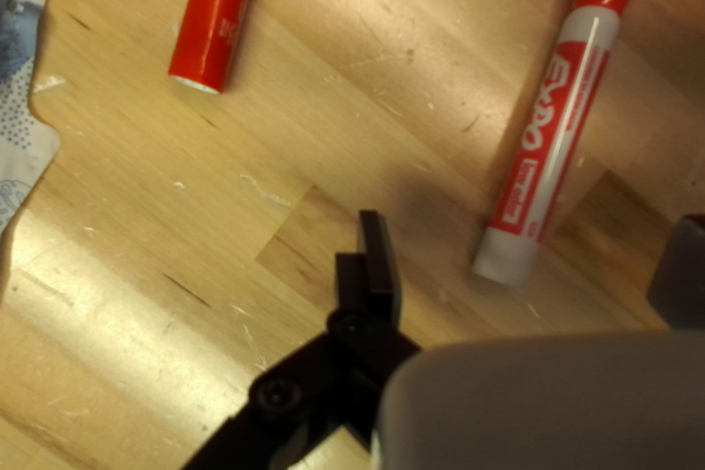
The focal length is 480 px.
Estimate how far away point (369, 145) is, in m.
0.171
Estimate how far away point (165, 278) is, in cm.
17.5
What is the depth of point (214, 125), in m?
0.170
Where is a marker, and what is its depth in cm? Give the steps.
Pixel: (551, 137)
Edge pixels: (525, 127), (575, 146)
Size in the image = sqrt((575 - 525)**2 + (146 - 127)**2) = 53 px
Actual size ~ 1.7 cm
Depth = focal length * actual size / size in the image = 480 * 1.7 / 53 = 15.4 cm
